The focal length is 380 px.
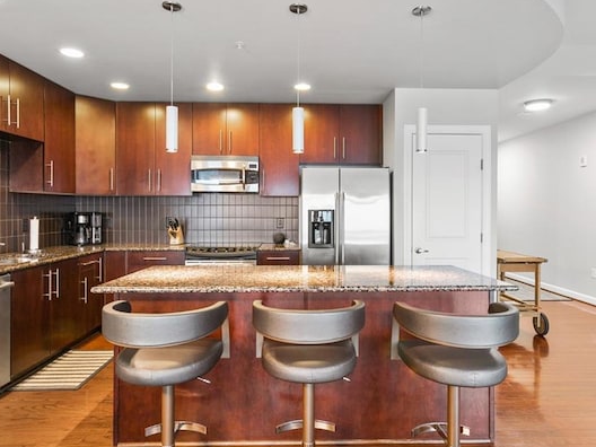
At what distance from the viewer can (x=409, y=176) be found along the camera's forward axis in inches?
148

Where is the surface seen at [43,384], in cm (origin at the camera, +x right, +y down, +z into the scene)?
(-191, 121, 293)

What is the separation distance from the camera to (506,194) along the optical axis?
7.31 m

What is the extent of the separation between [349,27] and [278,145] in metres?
1.98

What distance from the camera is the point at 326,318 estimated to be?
66.3 inches

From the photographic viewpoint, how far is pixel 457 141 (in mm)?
3776

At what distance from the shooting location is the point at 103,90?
3.94 m

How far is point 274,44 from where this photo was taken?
9.08 ft

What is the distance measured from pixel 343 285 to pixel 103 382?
85.8 inches

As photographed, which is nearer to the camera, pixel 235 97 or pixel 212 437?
pixel 212 437

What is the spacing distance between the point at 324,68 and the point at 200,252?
2197mm

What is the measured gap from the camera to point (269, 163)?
14.3ft

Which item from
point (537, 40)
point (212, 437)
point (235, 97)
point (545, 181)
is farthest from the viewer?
point (545, 181)

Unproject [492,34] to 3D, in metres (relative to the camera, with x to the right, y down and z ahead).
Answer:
(1.34, -1.30, 2.57)

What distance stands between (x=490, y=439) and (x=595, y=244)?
416 cm

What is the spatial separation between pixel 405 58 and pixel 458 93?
1085 millimetres

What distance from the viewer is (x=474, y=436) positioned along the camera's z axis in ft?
7.28

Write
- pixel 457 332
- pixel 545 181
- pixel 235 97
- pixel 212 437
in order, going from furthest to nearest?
1. pixel 545 181
2. pixel 235 97
3. pixel 212 437
4. pixel 457 332

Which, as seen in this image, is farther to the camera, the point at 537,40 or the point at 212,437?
the point at 537,40

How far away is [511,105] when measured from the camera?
4749 millimetres

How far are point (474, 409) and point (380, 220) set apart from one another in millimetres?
1936

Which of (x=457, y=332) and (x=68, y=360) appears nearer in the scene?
(x=457, y=332)

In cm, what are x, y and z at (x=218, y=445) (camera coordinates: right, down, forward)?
(-45, 126, 219)
